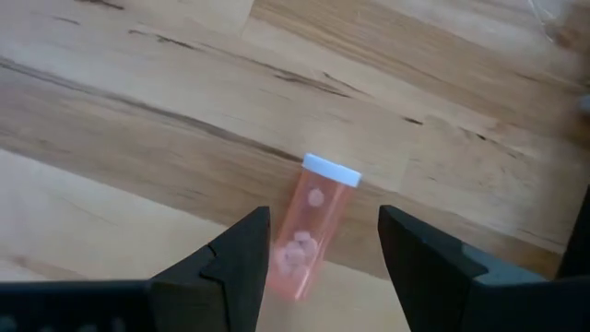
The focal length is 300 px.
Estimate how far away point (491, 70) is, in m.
0.159
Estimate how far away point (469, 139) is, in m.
0.159
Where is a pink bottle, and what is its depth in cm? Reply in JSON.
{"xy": [310, 230], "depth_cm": 14.9}
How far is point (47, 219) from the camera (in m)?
0.139
